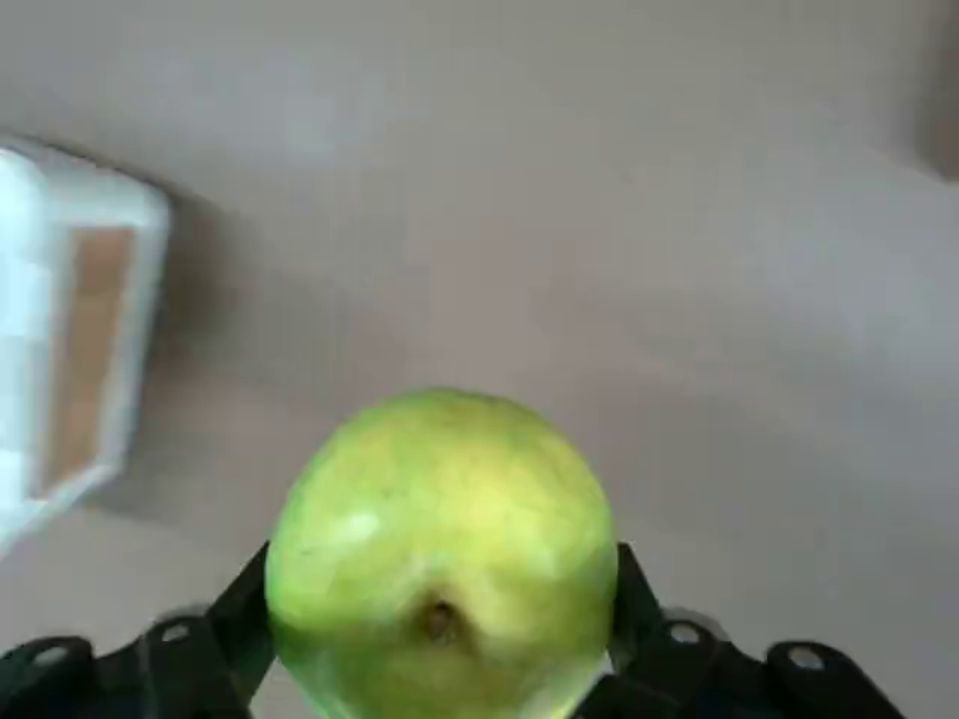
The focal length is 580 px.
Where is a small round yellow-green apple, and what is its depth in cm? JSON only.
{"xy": [441, 560], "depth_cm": 10.8}
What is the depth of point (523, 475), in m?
0.113
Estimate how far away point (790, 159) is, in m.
0.316
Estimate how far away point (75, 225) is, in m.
0.267
